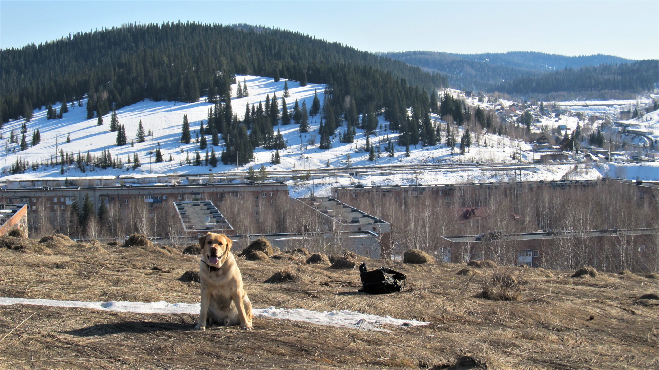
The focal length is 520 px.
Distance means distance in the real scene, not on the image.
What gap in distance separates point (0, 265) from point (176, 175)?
54987 millimetres

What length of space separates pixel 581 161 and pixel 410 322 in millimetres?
77885

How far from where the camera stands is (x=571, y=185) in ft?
168

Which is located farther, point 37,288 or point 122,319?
point 37,288

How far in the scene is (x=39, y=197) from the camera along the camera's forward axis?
45625mm

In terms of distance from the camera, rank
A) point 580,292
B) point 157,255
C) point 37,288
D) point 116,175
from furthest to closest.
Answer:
point 116,175, point 157,255, point 580,292, point 37,288

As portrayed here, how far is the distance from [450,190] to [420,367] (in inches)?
1916

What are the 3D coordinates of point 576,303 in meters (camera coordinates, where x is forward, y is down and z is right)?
(8.23, 1.89, 3.92)

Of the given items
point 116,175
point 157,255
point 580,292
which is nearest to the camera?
point 580,292

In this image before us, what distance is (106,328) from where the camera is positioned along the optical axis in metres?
5.72

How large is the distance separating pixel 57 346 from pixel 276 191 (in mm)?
44987

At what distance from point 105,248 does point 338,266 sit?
549 centimetres

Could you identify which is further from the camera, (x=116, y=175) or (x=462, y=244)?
(x=116, y=175)

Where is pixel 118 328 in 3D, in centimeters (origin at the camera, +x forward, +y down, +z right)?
(571, 158, -232)

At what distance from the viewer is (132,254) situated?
38.0 ft

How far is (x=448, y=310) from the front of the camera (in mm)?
7199

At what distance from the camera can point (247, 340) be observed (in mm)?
5418

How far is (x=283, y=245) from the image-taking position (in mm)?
29547

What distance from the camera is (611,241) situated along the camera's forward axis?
29766mm

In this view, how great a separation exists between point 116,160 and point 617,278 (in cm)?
7290

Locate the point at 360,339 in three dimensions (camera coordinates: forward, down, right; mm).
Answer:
(5711, 1697, 345)

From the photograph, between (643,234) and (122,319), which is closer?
(122,319)

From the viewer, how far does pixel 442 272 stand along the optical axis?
1133cm
